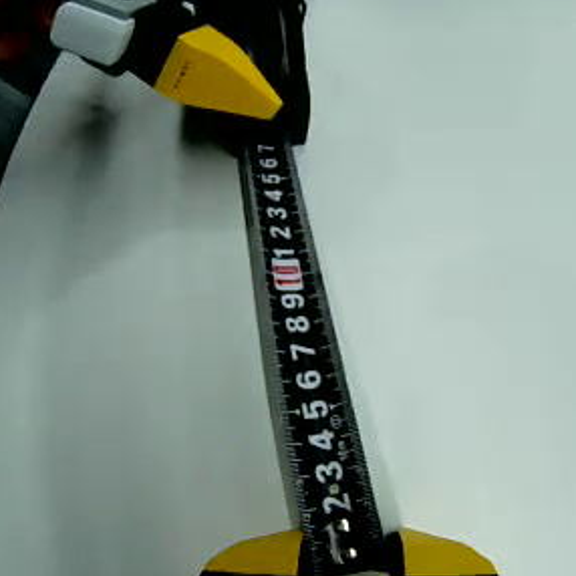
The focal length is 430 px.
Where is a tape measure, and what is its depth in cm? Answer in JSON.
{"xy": [317, 432], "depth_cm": 11.9}
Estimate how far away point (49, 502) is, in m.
0.12
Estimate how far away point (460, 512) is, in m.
0.12
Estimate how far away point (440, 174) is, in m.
0.17
